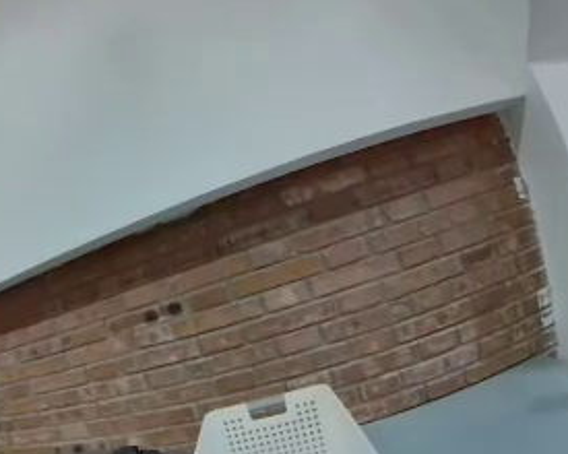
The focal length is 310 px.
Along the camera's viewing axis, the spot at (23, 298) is 724 millimetres out.
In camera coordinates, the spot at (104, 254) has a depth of 789 millimetres.
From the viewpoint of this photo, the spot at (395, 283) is 891 millimetres away.
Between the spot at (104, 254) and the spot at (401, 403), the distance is 956 millimetres.
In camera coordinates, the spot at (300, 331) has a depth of 835 millimetres.
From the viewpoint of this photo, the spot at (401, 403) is 841 millimetres away.
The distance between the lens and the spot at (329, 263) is 875 millimetres.
